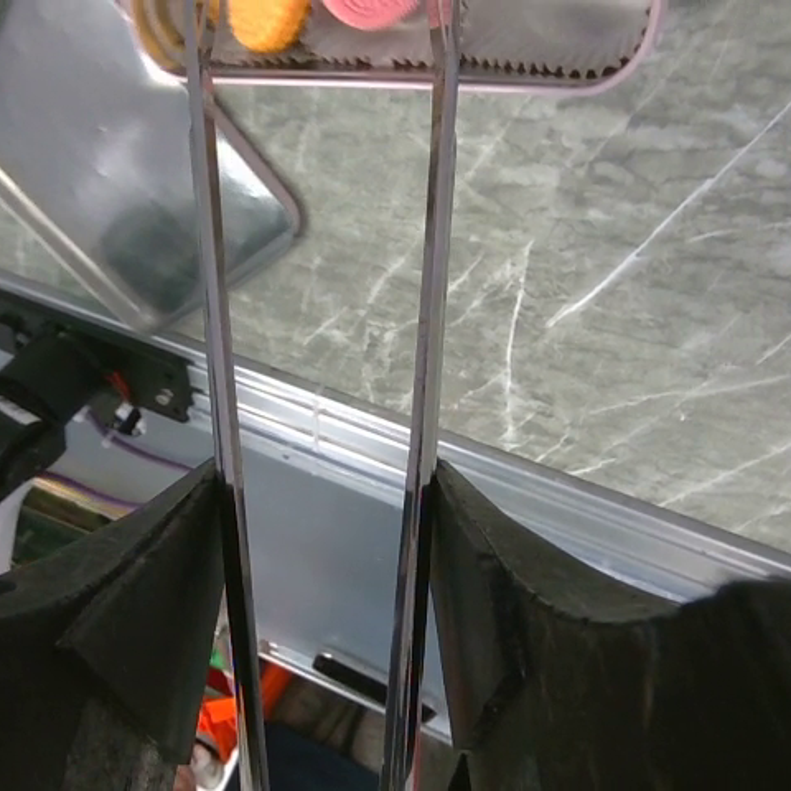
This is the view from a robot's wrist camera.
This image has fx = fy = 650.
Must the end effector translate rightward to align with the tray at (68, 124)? no
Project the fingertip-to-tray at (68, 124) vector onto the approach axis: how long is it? ~26.5 centimeters
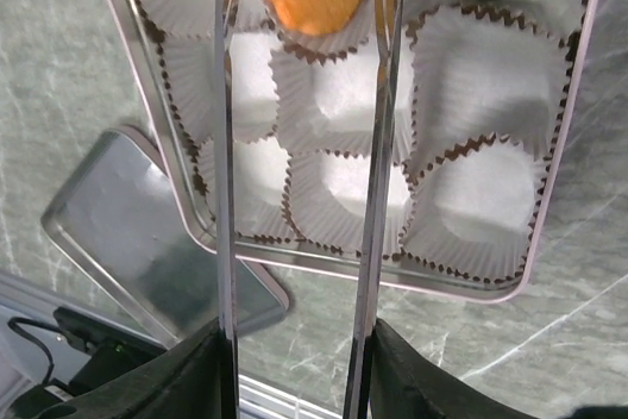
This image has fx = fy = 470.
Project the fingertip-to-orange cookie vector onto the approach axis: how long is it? ~12.2 centimeters
